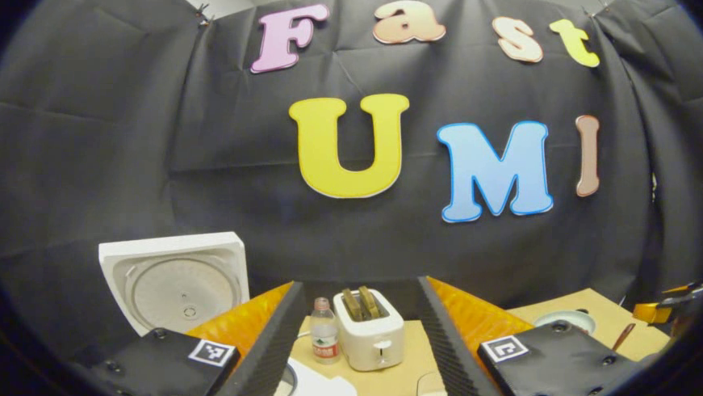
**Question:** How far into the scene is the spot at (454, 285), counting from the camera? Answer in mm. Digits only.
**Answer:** 734

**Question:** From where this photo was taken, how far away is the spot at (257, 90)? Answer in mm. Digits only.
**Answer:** 776

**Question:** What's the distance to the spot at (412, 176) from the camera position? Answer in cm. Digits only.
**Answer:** 72.8

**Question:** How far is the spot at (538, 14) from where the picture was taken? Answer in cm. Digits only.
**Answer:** 55.9

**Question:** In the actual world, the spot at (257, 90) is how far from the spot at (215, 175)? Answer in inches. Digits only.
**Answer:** 14.5

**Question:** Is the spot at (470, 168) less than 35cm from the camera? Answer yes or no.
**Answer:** No.

